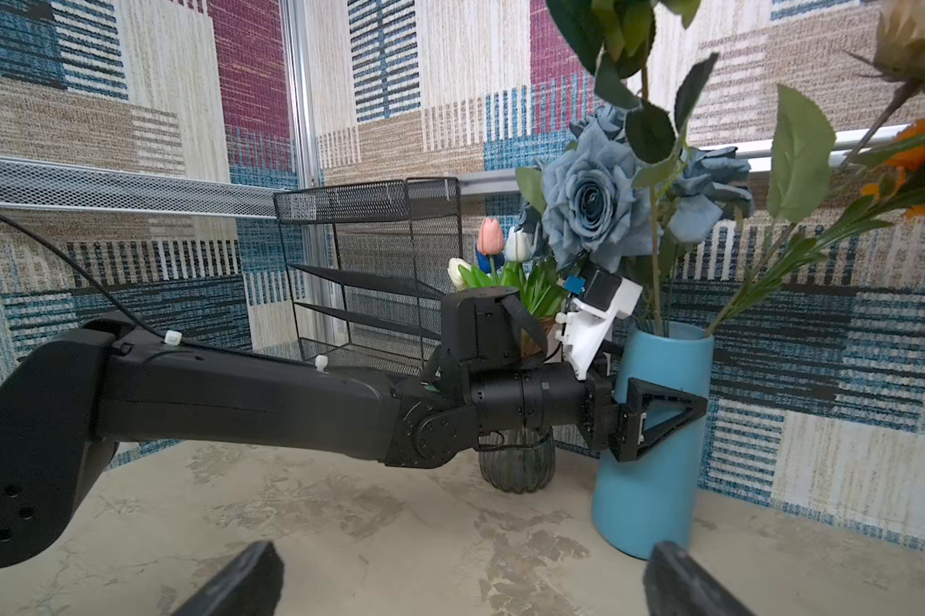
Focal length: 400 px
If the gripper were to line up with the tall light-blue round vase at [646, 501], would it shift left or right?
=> right
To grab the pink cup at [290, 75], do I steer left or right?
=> can't see any pink cup
